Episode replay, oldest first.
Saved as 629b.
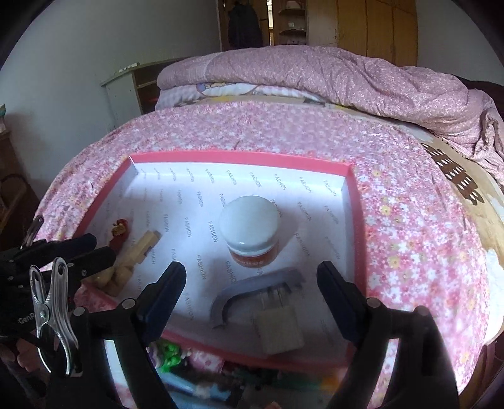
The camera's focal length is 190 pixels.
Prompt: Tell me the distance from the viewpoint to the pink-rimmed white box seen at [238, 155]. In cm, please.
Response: 20.3

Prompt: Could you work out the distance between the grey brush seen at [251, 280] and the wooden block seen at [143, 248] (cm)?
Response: 10.7

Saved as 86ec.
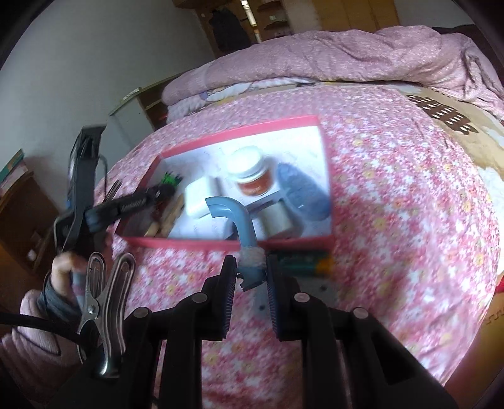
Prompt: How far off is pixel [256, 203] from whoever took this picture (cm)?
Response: 19.7

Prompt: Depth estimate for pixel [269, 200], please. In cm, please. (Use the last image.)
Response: 19.0

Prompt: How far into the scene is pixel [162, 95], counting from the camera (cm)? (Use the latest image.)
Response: 83.2

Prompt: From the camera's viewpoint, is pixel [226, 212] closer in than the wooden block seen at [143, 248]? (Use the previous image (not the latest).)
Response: Yes.

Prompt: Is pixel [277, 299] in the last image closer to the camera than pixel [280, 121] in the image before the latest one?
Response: Yes.

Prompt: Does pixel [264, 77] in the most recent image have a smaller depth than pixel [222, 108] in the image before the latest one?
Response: No.

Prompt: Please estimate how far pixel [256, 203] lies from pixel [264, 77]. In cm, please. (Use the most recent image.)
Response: 70.5

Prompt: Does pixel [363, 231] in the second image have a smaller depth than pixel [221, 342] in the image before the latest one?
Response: No.

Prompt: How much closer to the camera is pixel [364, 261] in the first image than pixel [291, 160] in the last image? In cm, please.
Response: 12.0

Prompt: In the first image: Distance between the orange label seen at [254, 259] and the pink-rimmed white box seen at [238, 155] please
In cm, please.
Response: 11.6

